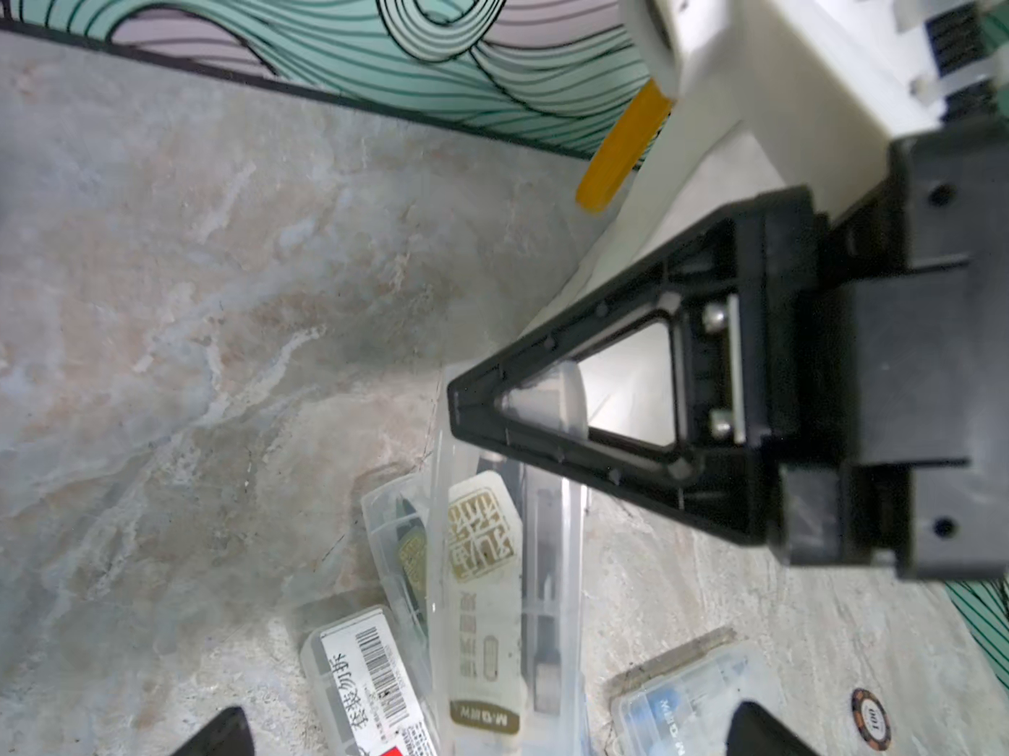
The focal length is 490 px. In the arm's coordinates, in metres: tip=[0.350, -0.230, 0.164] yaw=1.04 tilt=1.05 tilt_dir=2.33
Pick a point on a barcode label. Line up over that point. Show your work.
Barcode label: pixel (367, 670)
Going straight down, the gripper lands at: (349, 731)
Gap right in the picture ≈ 0.004 m
Gap up in the picture ≈ 0.022 m
Picture right, in the arm's axes = (cos(yaw), sin(yaw)) = (cos(1.04), sin(1.04)) = (0.506, 0.862)
Picture up, in the arm's axes = (-sin(yaw), cos(yaw)) = (-0.862, 0.506)
Move = gap right × picture right + gap up × picture up = 0.004 × (0.506, 0.862) + 0.022 × (-0.862, 0.506) = (-0.017, 0.015) m
Goal = tip + move = (0.350, -0.230) + (-0.017, 0.015) = (0.333, -0.215) m
Distance to move = √((-0.017)² + 0.015²) = 0.023 m
Already lined up (within 0.02 m)? 0.023 ≥ 0.02, so no
